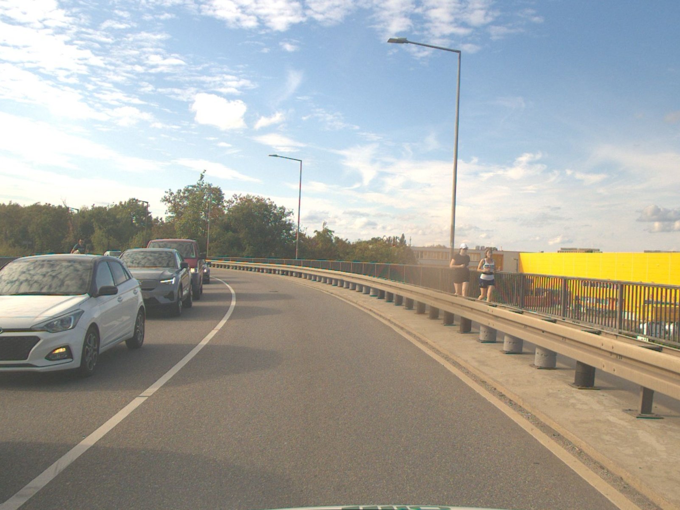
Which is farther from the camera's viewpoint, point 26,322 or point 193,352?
point 193,352

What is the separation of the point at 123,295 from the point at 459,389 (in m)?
5.28

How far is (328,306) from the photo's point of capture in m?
20.1

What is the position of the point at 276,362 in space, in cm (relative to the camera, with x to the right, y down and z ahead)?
(-90, 145, 972)

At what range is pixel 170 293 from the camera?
16.3 meters

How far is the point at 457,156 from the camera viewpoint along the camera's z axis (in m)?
24.6

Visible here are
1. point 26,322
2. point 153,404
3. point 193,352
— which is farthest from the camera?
point 193,352

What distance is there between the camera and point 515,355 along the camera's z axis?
9785 millimetres

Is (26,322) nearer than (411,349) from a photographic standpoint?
Yes

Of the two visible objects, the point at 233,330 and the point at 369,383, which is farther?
the point at 233,330

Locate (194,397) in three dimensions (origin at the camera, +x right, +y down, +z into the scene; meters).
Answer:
(-1.56, 1.45, 7.43)

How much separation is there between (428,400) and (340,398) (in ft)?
3.06

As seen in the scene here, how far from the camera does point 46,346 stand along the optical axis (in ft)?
26.3

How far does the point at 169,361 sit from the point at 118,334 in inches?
31.6

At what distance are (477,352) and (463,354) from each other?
0.29 m

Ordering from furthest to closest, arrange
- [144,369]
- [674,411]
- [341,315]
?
[341,315], [144,369], [674,411]

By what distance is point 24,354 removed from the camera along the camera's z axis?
314 inches

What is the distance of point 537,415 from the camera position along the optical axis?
6446 mm

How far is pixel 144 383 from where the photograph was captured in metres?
8.16

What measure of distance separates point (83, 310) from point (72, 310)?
0.82 feet

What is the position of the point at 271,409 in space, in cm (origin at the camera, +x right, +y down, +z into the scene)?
(-69, 147, 689)

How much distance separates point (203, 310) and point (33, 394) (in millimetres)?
10840

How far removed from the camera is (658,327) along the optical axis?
11.1 m
